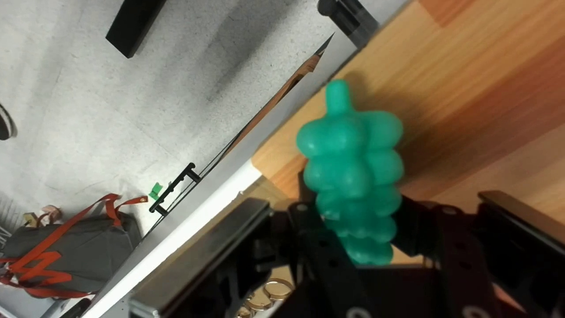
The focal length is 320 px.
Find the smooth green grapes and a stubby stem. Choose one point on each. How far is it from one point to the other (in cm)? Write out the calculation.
Smooth green grapes: pixel (352, 172), depth ≈ 12.5 cm
Stubby stem: pixel (338, 96), depth ≈ 13.4 cm
Difference across the image ≈ 3.1 cm
Depth difference = 13.4 − 12.5 = 0.9 cm
Total distance = √(difference across the image² + depth difference²) = √(3.1² + 0.9²) = 3.2 cm
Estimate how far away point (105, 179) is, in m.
1.104
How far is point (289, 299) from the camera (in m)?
0.090
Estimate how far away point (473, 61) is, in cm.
12.5
